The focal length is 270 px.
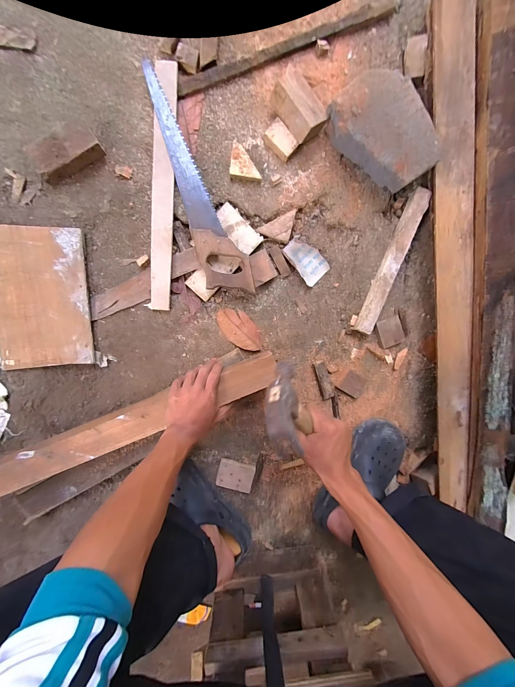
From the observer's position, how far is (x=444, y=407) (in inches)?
21.93

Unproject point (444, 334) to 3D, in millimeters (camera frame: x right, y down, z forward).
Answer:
(380, -19, 540)

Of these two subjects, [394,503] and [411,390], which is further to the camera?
[411,390]

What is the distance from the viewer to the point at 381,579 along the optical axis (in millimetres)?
319

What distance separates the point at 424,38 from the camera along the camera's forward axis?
0.504 metres

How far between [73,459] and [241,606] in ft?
1.448

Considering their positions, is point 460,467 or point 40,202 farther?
point 460,467

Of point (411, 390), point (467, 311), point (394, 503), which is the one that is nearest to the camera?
point (394, 503)

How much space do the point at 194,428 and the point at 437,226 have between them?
59.7 centimetres

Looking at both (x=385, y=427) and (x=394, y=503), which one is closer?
(x=394, y=503)

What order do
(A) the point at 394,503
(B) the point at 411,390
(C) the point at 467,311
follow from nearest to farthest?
1. (A) the point at 394,503
2. (C) the point at 467,311
3. (B) the point at 411,390

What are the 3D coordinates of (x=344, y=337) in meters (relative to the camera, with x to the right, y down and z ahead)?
(0.191, -0.013, 0.584)

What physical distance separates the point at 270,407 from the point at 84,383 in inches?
17.92

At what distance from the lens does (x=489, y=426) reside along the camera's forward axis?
0.543 metres

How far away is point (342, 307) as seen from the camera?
583 millimetres

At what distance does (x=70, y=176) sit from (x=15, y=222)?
0.137 meters

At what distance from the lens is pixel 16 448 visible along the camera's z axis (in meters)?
0.581

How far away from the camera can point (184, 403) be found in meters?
0.460

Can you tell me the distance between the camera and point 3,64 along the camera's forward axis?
1.533 feet

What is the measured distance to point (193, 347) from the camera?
1.860 ft

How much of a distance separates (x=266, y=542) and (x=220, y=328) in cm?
51.5

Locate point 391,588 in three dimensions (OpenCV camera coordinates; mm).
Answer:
(156, 284, 308)

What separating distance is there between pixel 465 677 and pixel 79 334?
27.78 inches
